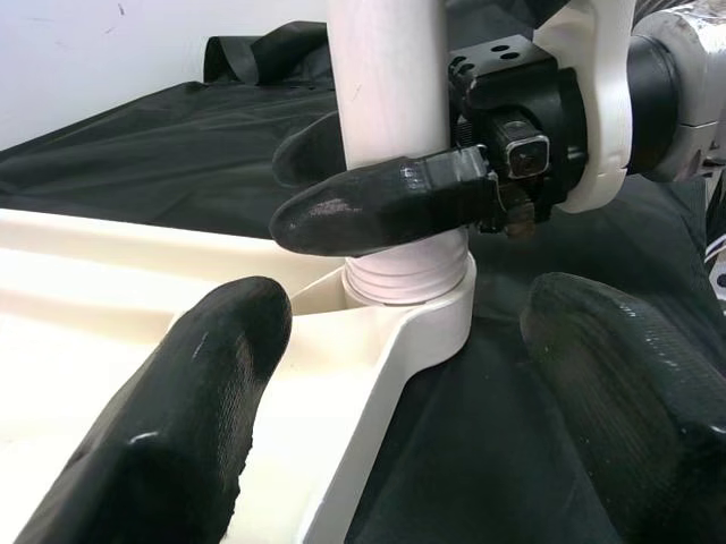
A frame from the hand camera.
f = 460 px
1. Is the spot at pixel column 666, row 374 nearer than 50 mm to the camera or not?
no
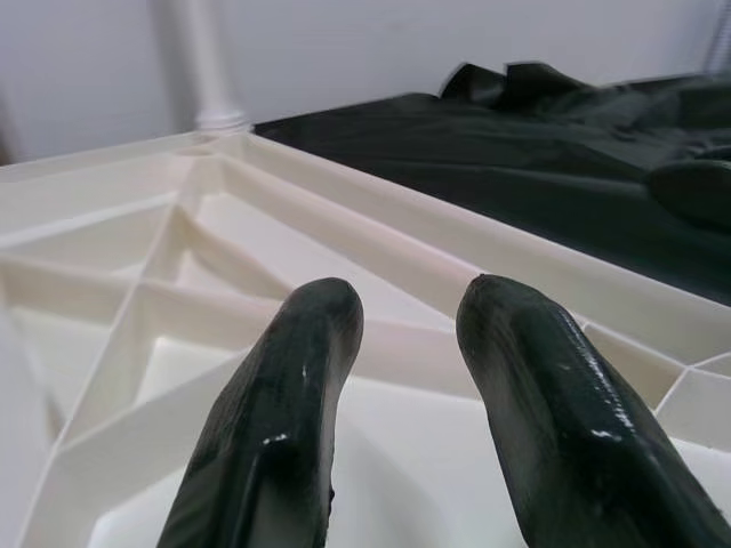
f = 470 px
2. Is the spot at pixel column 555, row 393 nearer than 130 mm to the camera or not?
yes
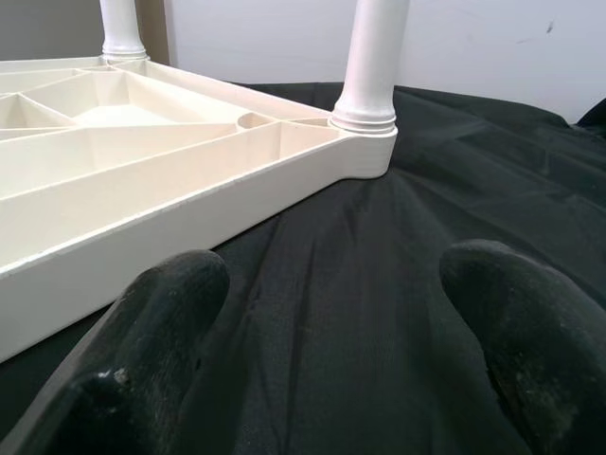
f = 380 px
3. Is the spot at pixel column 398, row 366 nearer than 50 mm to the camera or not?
no
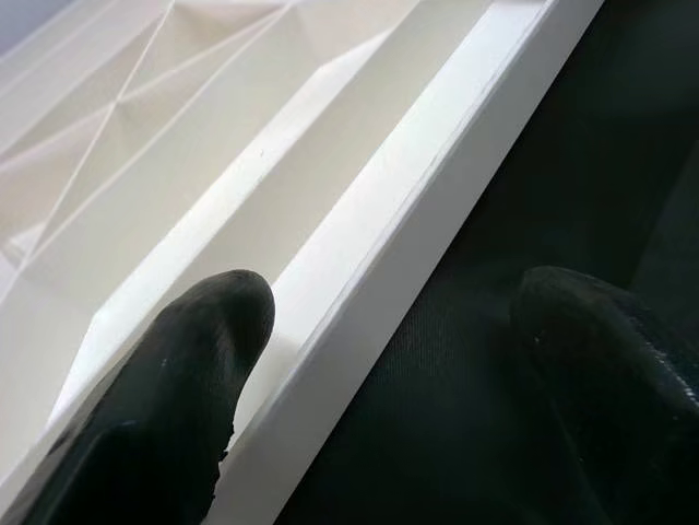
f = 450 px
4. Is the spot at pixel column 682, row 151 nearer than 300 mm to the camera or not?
yes
